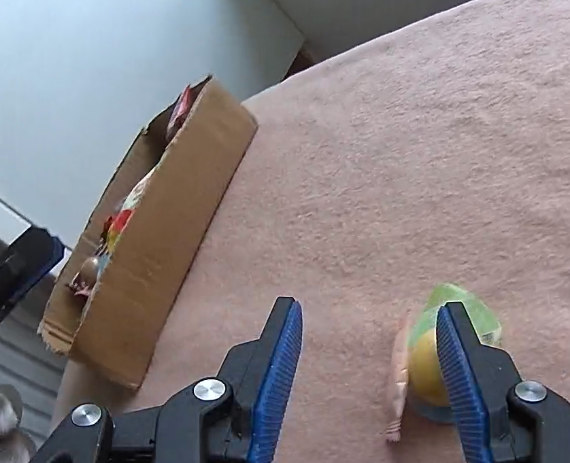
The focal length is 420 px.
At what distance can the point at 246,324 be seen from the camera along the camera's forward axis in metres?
0.23

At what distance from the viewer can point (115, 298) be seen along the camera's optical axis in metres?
0.27

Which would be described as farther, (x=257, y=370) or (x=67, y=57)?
(x=67, y=57)

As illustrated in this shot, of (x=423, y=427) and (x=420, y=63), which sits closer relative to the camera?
(x=423, y=427)

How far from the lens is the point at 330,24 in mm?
766

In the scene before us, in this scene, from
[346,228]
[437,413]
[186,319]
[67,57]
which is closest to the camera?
[437,413]

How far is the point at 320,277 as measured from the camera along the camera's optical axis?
0.21 metres

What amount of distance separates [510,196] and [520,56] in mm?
93

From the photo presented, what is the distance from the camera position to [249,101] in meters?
0.42

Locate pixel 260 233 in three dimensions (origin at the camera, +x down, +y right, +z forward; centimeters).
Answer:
(0.1, -1.6, 27.2)

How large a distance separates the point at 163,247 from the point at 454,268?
20.9 centimetres

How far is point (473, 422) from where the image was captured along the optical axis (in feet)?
0.23

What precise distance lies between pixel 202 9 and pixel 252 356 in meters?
0.71

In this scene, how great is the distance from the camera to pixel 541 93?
163 millimetres

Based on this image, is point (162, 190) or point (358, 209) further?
point (162, 190)

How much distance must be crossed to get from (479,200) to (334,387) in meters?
0.10

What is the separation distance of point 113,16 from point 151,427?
0.64 meters

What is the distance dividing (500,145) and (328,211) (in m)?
0.10

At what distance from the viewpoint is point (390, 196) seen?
203 millimetres

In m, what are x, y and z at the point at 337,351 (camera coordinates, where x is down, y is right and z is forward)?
(0.051, 0.021, 0.174)

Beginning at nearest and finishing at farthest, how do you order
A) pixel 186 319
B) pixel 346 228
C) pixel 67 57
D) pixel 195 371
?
1. pixel 346 228
2. pixel 195 371
3. pixel 186 319
4. pixel 67 57

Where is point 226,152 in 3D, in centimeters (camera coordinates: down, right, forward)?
(-6.4, -4.9, 33.9)

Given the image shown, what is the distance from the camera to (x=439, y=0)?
2.049 feet
